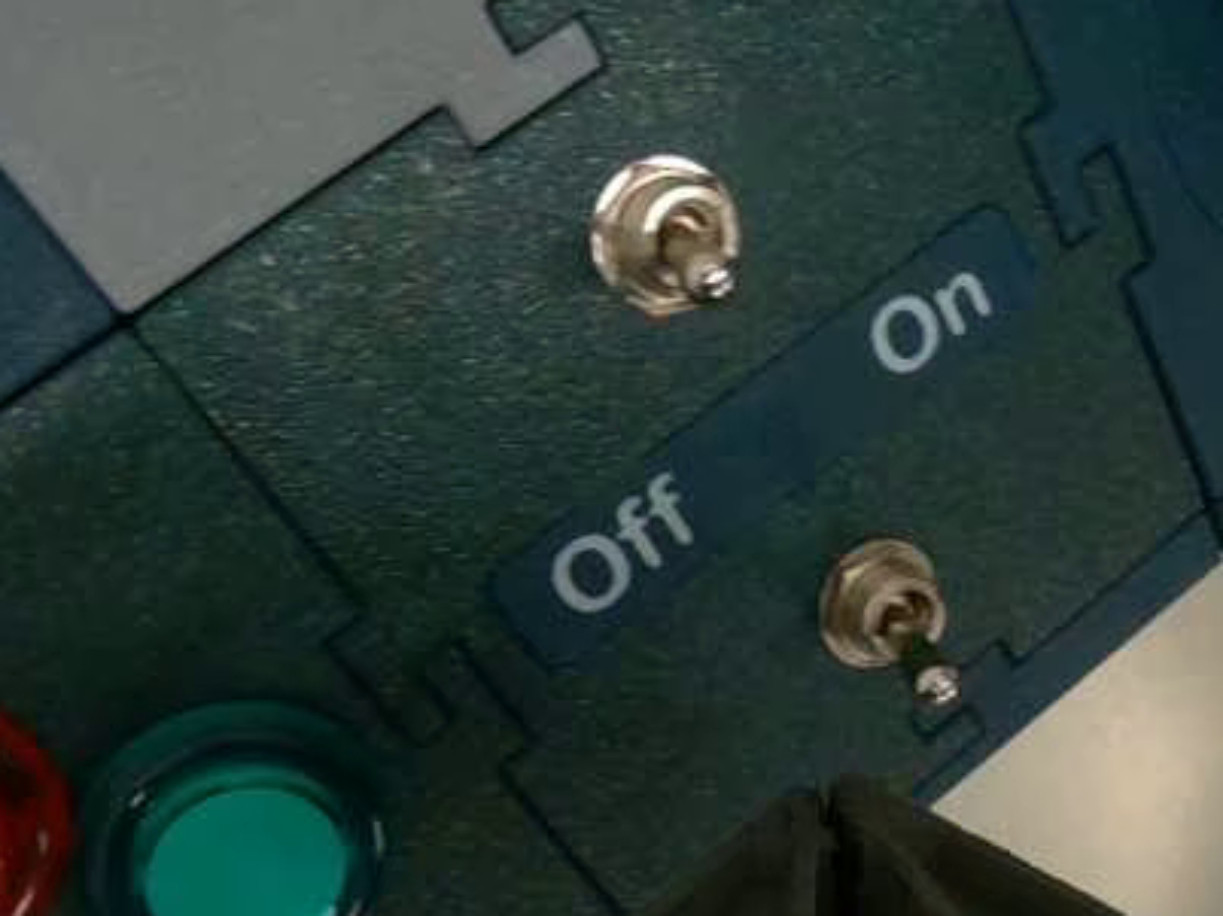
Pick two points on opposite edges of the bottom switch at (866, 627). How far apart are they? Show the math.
Physical size ~ 1.6 cm
Edges: (819, 635), (948, 615)
Apparent size = sqrt((948 - 819)**2 + (635 - 615)**2) = 131 px
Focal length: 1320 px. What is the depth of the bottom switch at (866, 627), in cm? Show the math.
Depth = focal length * physical size / apparent size = 1320 * 1.6 / 131 = 16.1 cm
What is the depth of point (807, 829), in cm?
12.3
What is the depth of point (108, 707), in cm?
13.4
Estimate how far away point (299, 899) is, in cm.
13.9
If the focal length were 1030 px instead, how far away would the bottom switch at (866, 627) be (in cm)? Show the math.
Depth = focal length * physical size / apparent size = 1030 * 1.6 / 131 = 12.6 cm
